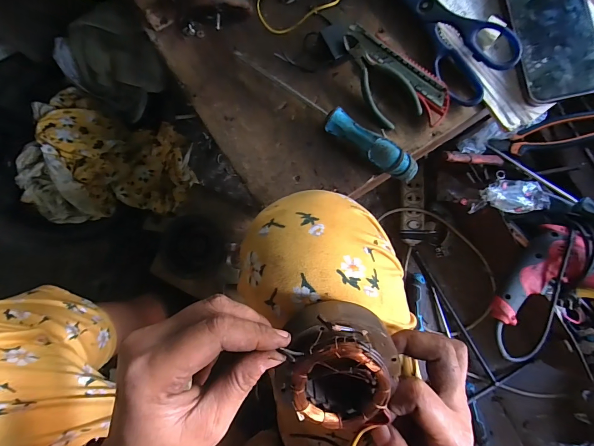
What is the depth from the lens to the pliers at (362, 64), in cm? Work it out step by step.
Edge pixels: (343, 36), (394, 126)
Real size across the line of sight ≈ 11.7 cm
Apparent size = √((394 − 343)² + (126 − 36)²) = 103 px
Focal length ≈ 320 px
Depth = focal length × real size ÷ apparent size = 320 × 11.7 ÷ 103 = 36.3 cm
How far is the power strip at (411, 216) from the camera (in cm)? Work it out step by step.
Edge pixels: (419, 167), (419, 242)
Real size across the line of sight ≈ 15.2 cm
Apparent size = 242 − 167 = 75 px
Depth = focal length × real size ÷ apparent size = 320 × 15.2 ÷ 75 = 64.9 cm
